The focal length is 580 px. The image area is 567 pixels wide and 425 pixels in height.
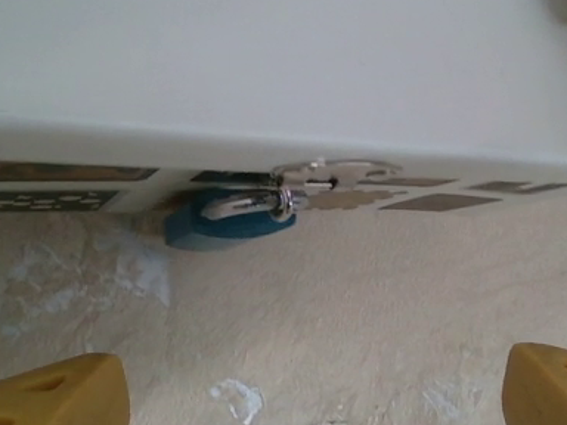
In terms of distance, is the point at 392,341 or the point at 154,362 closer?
the point at 154,362

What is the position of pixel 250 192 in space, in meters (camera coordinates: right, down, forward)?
(-0.006, -0.004, 0.103)

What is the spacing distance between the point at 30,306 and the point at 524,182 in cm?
11.2

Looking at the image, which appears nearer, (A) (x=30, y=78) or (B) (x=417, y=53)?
(A) (x=30, y=78)

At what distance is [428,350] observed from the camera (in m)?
0.187

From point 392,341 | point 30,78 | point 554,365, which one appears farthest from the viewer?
point 392,341

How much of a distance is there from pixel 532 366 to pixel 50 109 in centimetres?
7.3

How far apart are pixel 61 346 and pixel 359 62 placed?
0.317 feet

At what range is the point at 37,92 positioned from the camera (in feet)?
0.200

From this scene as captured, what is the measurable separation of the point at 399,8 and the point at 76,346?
10.4 cm

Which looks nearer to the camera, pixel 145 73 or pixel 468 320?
pixel 145 73

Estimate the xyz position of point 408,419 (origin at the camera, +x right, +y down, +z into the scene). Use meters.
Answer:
(0.038, 0.063, 0.179)

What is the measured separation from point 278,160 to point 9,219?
8.1cm

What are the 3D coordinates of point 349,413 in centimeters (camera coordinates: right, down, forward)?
(1.9, 5.7, 16.9)

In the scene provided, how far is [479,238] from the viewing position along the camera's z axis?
20.7 cm

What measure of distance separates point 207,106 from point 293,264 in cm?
10.2

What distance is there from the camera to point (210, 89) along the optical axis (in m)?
0.071

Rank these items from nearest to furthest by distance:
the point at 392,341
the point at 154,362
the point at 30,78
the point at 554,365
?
the point at 30,78 < the point at 554,365 < the point at 154,362 < the point at 392,341

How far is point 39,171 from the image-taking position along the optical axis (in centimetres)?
8.6

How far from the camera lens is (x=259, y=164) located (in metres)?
0.084

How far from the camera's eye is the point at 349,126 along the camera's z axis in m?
0.080

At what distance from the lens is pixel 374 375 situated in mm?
175

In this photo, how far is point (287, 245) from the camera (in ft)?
0.552
